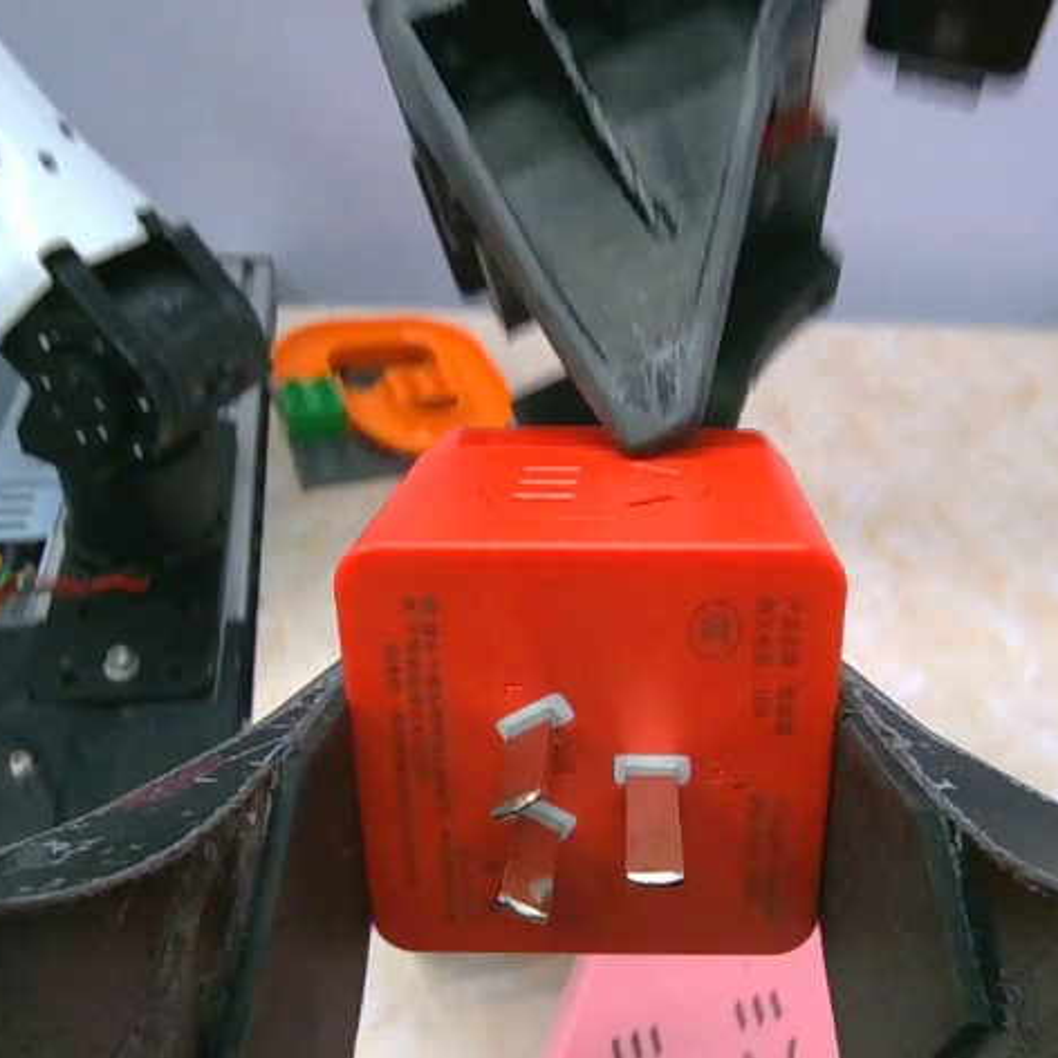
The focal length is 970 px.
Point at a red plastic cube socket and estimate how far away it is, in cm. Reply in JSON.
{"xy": [592, 595], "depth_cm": 11.1}
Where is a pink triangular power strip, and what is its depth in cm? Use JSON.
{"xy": [660, 1014], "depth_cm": 29.9}
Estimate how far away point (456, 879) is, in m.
0.121
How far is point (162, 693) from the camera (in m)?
0.397
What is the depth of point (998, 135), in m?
0.762
